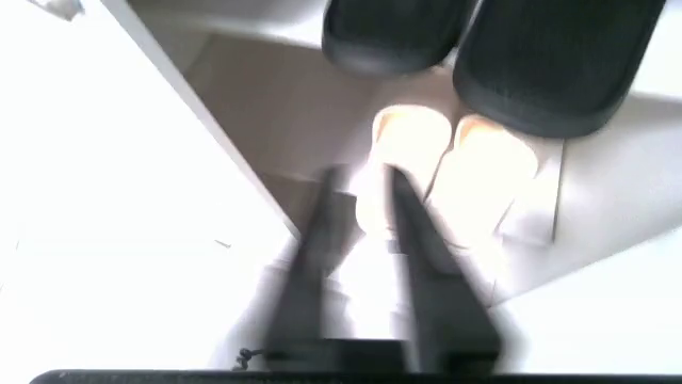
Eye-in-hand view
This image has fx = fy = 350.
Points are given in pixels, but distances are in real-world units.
What is the direct line distance between point (348, 43) and point (363, 58)?
14 millimeters
Is the camera more than 480 millimeters away from point (348, 43)?
A) No B) Yes
A)
Estimate the distance from the camera to point (363, 58).
A) 215 millimeters B) 116 millimeters
A)
